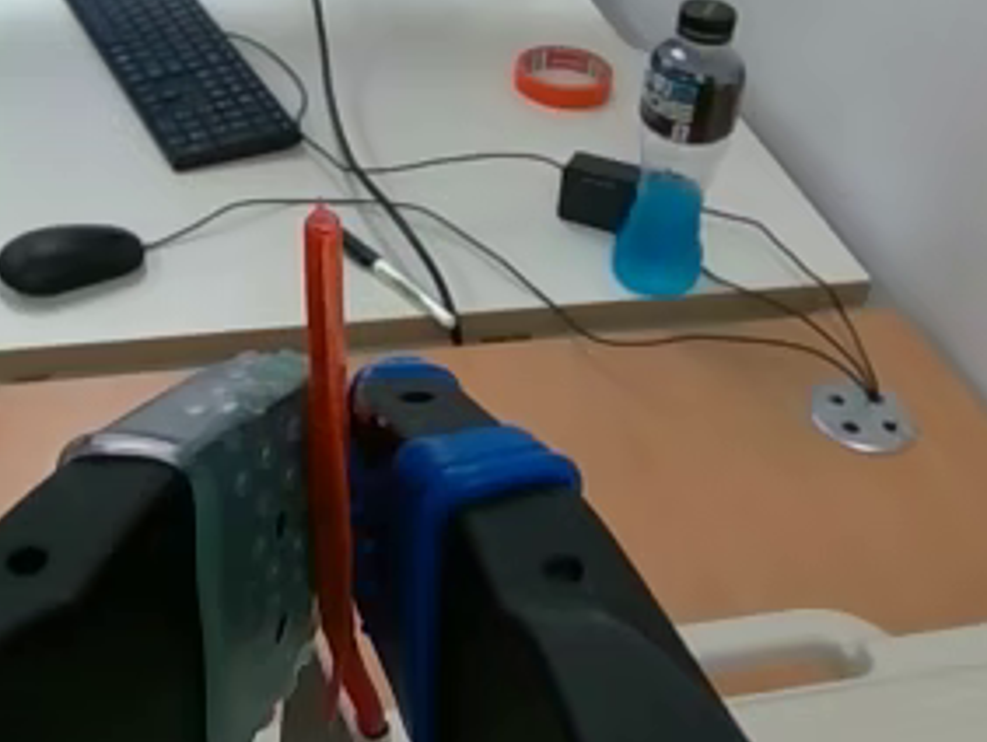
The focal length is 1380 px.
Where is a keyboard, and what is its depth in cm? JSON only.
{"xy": [211, 113], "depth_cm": 115.9}
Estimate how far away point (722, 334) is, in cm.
102.3
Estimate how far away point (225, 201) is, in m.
1.08
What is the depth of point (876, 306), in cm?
110.3
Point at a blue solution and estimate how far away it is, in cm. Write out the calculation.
Location: (663, 243)
Edge pixels: (658, 173), (658, 295)
Apparent size = 295 - 173 = 122 px
Real size ≈ 9.4 cm
Distance from the camera = focal length * real size / apparent size = 1380 * 9.4 / 122 = 106.3 cm
